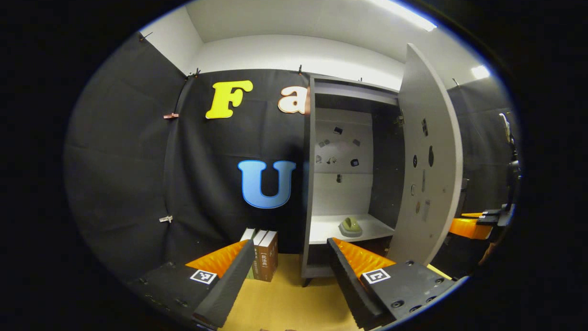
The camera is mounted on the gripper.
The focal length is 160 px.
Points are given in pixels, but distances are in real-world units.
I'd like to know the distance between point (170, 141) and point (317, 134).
About 86.9 cm

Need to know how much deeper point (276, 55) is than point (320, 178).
About 14.2 cm

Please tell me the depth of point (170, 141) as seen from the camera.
About 69.1 cm

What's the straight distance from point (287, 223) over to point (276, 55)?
About 137.6 cm

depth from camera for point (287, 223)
About 86.1 cm

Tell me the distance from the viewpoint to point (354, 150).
About 77.1 cm

